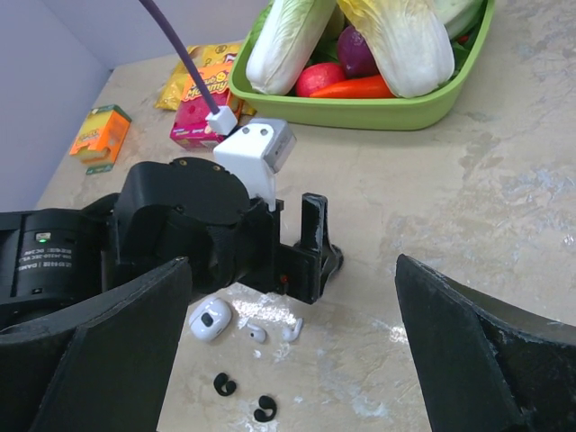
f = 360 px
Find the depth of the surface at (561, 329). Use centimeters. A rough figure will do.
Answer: around 7 centimetres
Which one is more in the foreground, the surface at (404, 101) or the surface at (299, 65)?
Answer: the surface at (404, 101)
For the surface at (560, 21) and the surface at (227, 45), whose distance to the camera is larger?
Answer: the surface at (227, 45)
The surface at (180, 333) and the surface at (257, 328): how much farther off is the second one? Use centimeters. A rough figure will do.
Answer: around 29 centimetres
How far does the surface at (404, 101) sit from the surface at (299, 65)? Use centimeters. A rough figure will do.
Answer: around 16 centimetres
